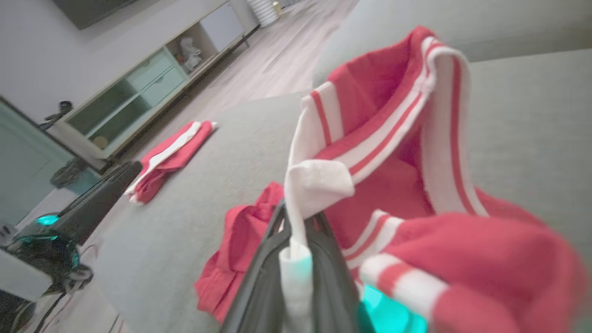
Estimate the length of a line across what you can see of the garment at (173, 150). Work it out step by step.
True size ≈ 20.4 cm
Edges: (130, 195), (201, 123)
Size in the image = √((201 - 130)² + (195 - 123)²) = 101 px
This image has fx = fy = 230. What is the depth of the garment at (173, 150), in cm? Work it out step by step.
Depth = focal length × true size / size in the image = 230 × 20.4 / 101 = 46.5 cm
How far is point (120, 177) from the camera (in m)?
0.23
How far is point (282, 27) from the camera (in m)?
2.68
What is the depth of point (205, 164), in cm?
41.5
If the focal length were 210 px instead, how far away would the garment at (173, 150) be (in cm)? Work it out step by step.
Depth = focal length × true size / size in the image = 210 × 20.4 / 101 = 42.4 cm
